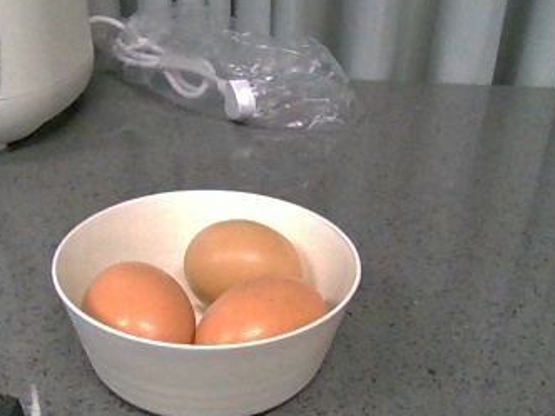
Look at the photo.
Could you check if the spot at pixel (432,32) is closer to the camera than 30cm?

no

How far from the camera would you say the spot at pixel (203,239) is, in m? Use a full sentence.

The distance from the camera to the spot at pixel (203,239) is 0.289m.

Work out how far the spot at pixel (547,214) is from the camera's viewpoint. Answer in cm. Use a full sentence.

From where the picture was taken, the spot at pixel (547,214) is about 42.3cm away.

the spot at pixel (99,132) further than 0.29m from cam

yes

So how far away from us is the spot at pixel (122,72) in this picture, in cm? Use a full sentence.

Looking through the camera, the spot at pixel (122,72) is about 65.3cm away.

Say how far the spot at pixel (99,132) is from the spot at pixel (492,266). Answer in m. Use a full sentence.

The spot at pixel (99,132) and the spot at pixel (492,266) are 0.310m apart.

